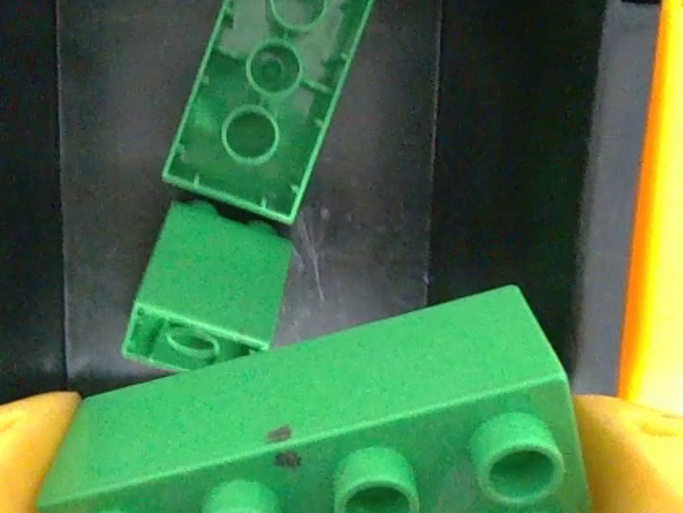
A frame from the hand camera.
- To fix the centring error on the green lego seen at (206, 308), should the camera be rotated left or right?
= left
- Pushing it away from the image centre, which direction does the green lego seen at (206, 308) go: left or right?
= left
